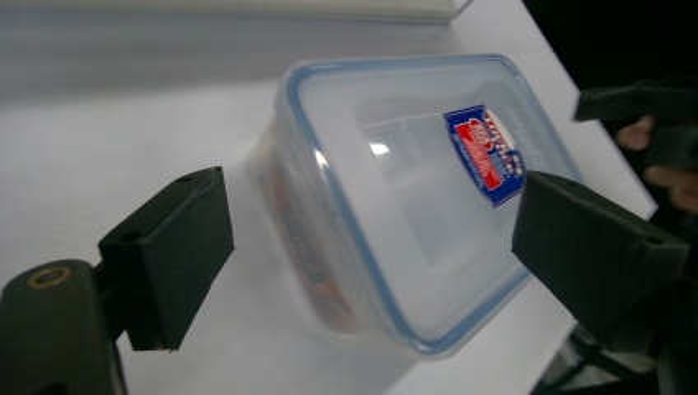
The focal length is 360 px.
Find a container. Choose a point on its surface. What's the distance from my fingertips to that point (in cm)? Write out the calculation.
Where the fingertips would meet: at (364, 182), depth ~ 10.8 cm
Container: at (405, 140), depth ~ 15.5 cm
Ahead = object depth - fingertip depth = 15.5 - 10.8 = 4.7 cm
Right of the fingertips ~ 2.0 cm
Down from the fingertips ~ -2.0 cm
Total distance = sqrt(ahead**2 + right**2 + down**2) = sqrt(4.7**2 + 2.0**2 + (-2.0)**2) = 5.5 cm
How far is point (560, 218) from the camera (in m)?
0.086
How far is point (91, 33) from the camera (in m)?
0.171
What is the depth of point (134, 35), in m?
0.182
